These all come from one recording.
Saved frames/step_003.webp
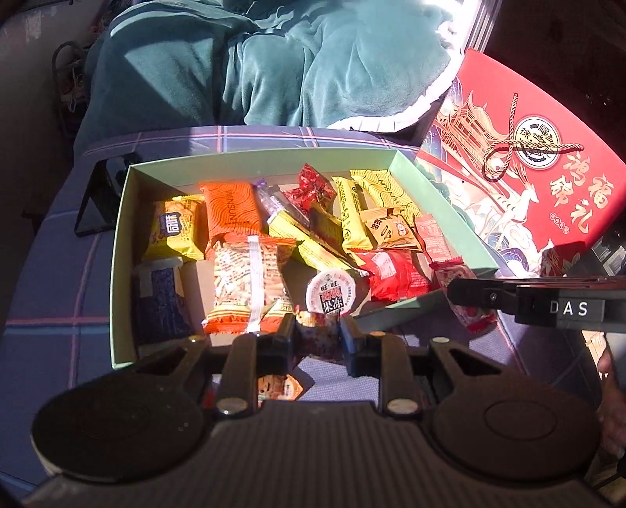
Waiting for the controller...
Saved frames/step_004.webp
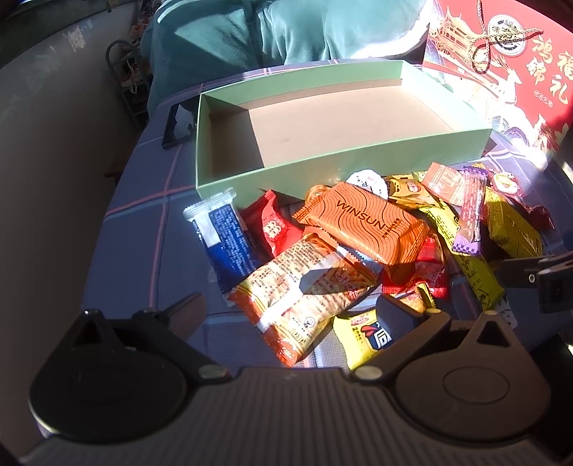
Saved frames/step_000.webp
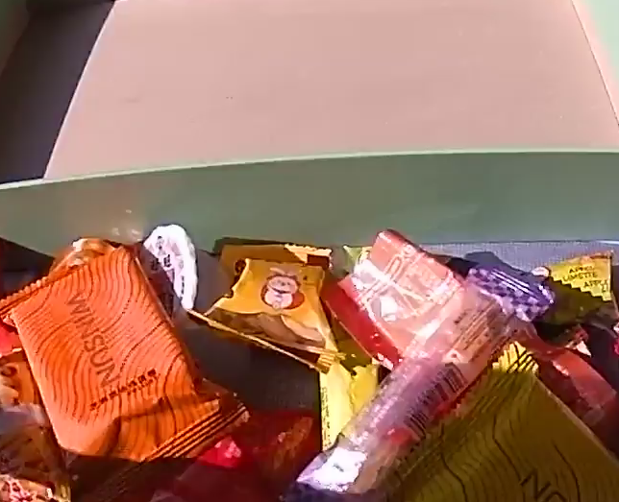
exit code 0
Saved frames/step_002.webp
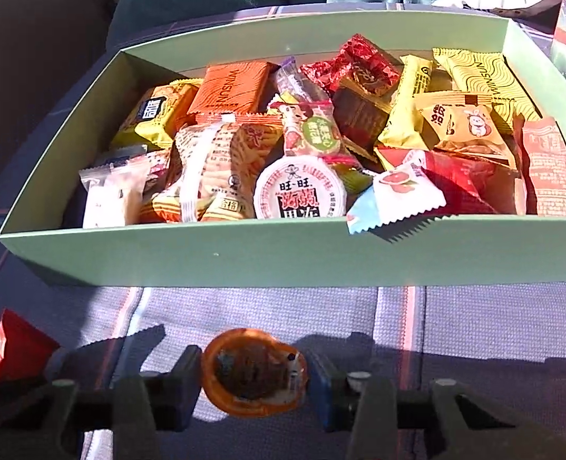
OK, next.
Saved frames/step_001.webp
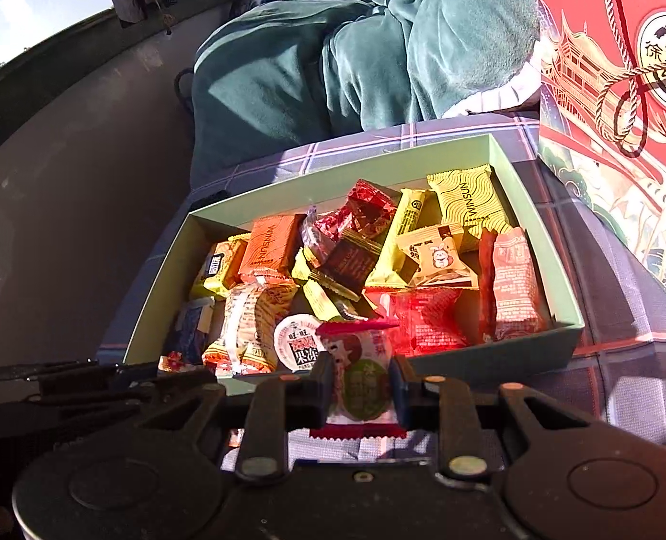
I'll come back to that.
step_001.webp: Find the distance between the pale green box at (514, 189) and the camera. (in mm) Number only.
284
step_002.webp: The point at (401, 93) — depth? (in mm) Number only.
271
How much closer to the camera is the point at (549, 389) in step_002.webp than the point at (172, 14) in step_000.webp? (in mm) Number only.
298
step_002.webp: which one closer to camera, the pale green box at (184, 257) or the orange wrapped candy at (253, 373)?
orange wrapped candy
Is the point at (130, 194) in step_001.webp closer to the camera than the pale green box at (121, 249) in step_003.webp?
no
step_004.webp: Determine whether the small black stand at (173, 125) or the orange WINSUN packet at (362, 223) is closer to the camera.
orange WINSUN packet
